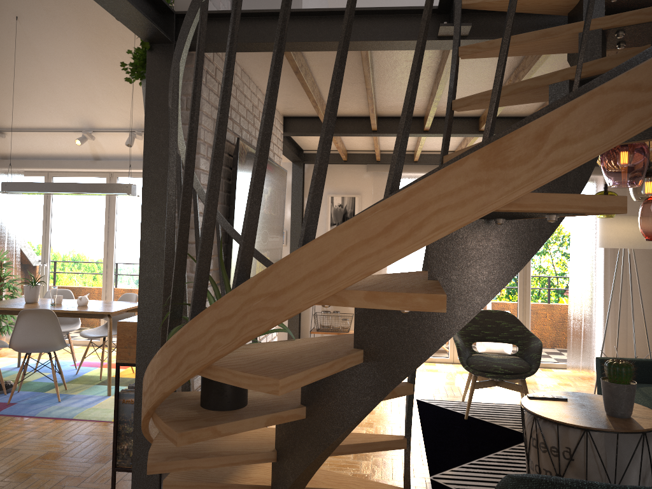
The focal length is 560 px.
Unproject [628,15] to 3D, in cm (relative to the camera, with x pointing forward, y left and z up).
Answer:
(191, -102, 69)

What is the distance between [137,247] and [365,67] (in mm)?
5131

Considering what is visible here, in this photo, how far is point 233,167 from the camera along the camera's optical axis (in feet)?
10.2

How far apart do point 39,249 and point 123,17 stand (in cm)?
600

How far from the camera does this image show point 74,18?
5.63 meters

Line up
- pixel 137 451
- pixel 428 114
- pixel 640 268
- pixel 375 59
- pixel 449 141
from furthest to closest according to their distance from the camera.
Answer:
pixel 640 268 → pixel 428 114 → pixel 375 59 → pixel 137 451 → pixel 449 141

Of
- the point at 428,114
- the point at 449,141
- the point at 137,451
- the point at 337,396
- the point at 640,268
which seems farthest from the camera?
the point at 640,268

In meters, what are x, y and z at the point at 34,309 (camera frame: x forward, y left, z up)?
(4.65, 2.40, -0.74)

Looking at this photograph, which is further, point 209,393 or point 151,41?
point 151,41

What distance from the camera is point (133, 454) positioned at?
259cm

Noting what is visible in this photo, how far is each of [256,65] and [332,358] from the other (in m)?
2.30

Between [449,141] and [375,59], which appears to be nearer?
[449,141]

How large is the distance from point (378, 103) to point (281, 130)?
89 centimetres

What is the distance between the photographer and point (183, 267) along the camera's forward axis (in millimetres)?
1827

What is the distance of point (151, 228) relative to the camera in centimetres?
262

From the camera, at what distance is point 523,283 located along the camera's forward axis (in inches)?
264

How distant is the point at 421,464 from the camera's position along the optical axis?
12.1 feet

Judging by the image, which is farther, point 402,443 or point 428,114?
point 428,114

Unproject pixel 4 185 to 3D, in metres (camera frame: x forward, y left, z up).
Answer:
(5.56, 3.17, 0.34)

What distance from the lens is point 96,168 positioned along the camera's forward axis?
701cm

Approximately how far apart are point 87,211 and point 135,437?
17.7ft

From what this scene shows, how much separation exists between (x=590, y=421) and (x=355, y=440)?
1.25 m

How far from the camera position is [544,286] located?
6.68m
